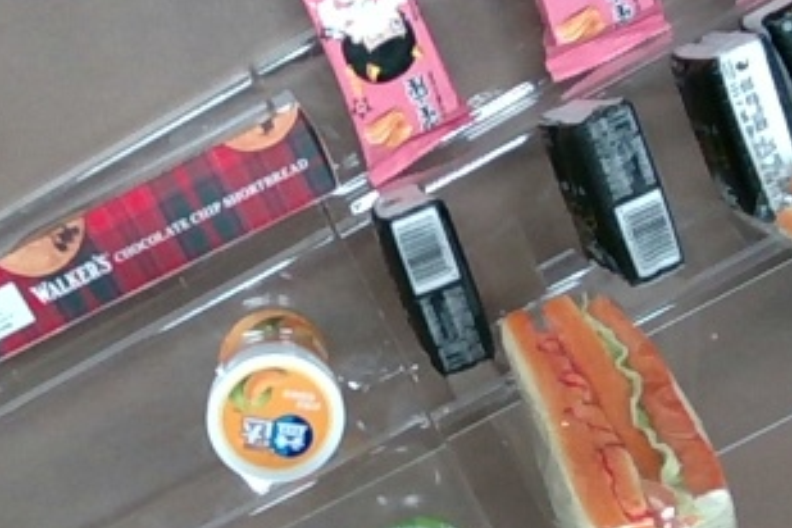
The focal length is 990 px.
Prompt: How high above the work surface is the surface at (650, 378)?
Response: 20.8 centimetres

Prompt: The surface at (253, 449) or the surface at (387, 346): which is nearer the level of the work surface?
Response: The surface at (387, 346)

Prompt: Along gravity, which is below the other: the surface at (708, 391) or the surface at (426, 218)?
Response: The surface at (708, 391)

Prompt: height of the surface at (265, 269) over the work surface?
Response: 2.4 centimetres

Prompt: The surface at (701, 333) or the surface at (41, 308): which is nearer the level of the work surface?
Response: The surface at (701, 333)

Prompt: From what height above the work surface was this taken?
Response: 54.5 centimetres

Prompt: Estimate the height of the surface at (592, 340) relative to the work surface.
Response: 18.3 centimetres

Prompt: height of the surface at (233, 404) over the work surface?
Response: 17.4 centimetres

